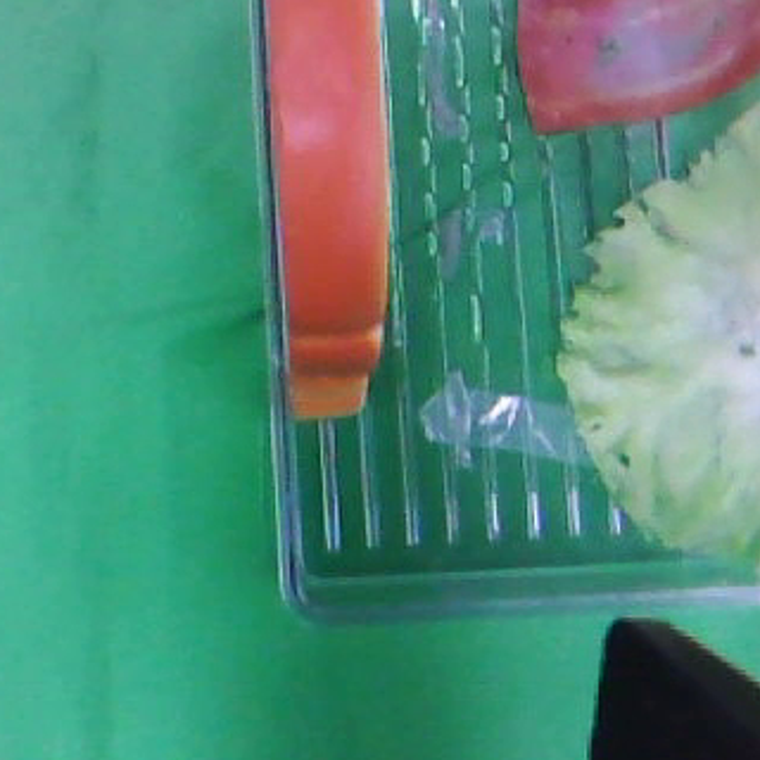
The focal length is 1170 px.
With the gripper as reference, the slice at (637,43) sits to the right.
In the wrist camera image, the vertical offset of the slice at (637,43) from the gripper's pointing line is 0.049 m up.
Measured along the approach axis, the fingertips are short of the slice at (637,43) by 0.242 m.
